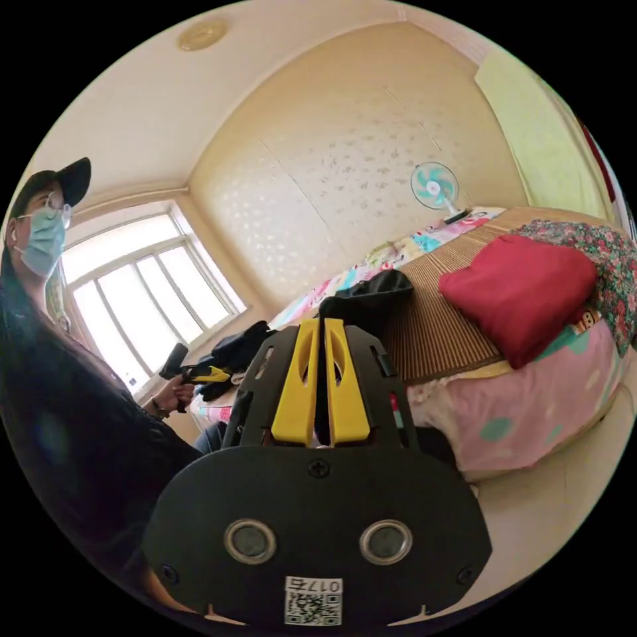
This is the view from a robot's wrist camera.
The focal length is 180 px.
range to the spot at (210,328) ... 206 centimetres
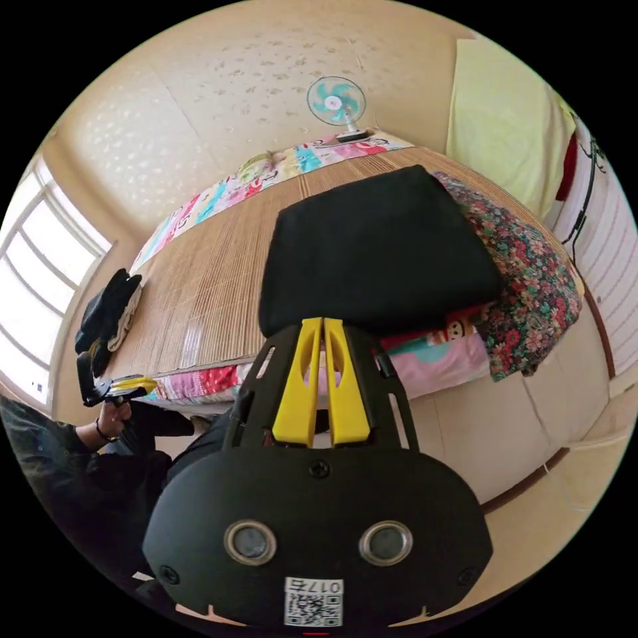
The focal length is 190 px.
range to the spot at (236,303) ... 39 centimetres
